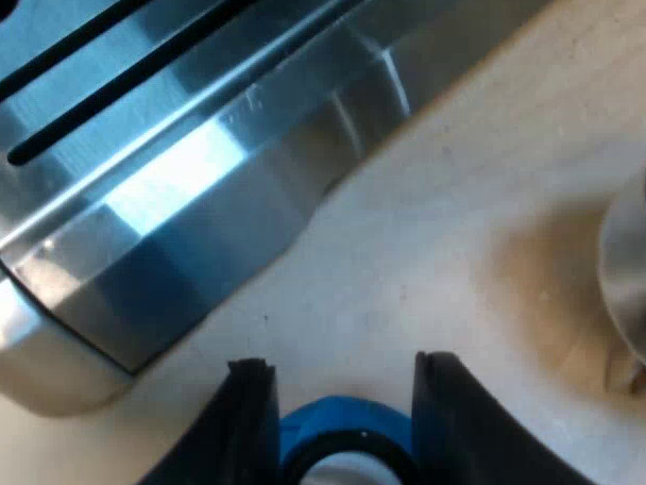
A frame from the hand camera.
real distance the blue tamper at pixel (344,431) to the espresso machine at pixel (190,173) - 63 mm
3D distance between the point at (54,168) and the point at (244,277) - 51 mm
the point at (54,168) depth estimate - 130 mm
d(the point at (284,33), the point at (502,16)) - 64 mm
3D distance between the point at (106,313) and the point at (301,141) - 55 mm
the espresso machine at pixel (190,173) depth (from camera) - 133 mm
